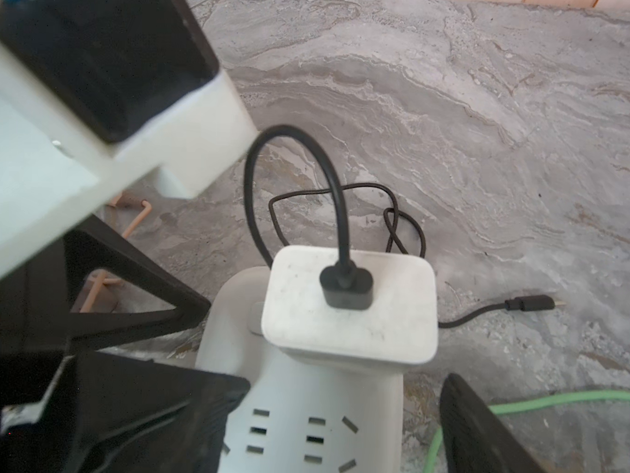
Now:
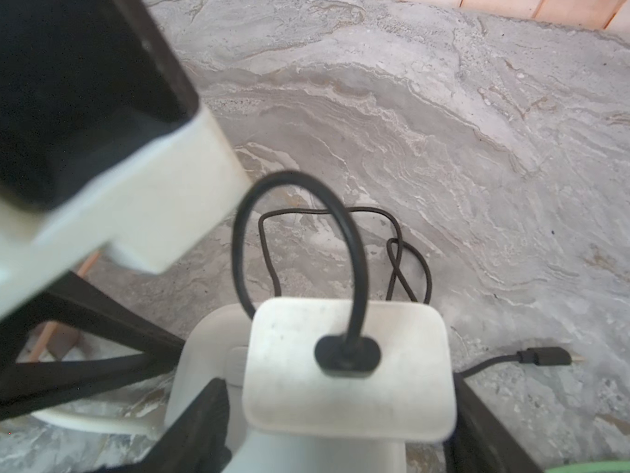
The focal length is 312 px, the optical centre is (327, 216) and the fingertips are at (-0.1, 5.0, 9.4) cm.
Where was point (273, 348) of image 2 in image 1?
[288, 284]
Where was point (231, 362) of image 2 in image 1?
[253, 314]
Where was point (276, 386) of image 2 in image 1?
[289, 312]
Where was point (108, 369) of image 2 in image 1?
[144, 320]
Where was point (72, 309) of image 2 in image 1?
[118, 259]
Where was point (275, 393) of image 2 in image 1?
[288, 318]
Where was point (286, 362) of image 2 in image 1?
[298, 294]
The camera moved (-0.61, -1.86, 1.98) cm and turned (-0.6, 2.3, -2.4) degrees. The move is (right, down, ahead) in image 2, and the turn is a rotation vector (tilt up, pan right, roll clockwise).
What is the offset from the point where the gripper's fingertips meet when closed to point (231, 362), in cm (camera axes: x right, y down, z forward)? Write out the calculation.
In image 1: (253, 314)
Lens distortion: small
Without the rotation = (253, 314) rotated by (0.6, -2.3, 2.4) degrees = (236, 308)
Parallax in y = 308 - 362 = -54 px
Pixels from centre = 308 - 216 = 92 px
Depth = (focal length * move down - pixels from centre * move ahead) / parallax = (312 * (-1.86) - 92 * 1.98) / (-54) = (-580.32 - 182.16) / (-54) = -762.48 / (-54) = 14.1 cm
Right of the camera ≈ -4.3 cm
Down from the camera ≈ 6.2 cm
From the fingertips = (right, down, depth) - fingertips = (-4.3, 6.2, 14.1) - (-0.1, 5.0, 9.4) = (-4.2, 1.2, 4.7) cm
Between the fingers? no
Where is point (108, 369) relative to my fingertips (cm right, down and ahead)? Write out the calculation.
In image 1: (144, 320)
Lens distortion: small
Without the rotation = (144, 320) rotated by (0.6, -2.3, 2.4) degrees = (123, 311)
Parallax in y = 311 - 369 = -58 px
Pixels from centre = 311 - 216 = 95 px
Depth = (focal length * move down - pixels from centre * move ahead) / parallax = (312 * (-1.86) - 95 * 1.98) / (-58) = (-580.32 - 188.1) / (-58) = -768.42 / (-58) = 13.2 cm
Right of the camera ≈ -9.3 cm
Down from the camera ≈ 6.1 cm
From the fingertips = (right, down, depth) - fingertips = (-9.3, 6.1, 13.2) - (-0.1, 5.0, 9.4) = (-9.2, 1.1, 3.8) cm
Between the fingers? no
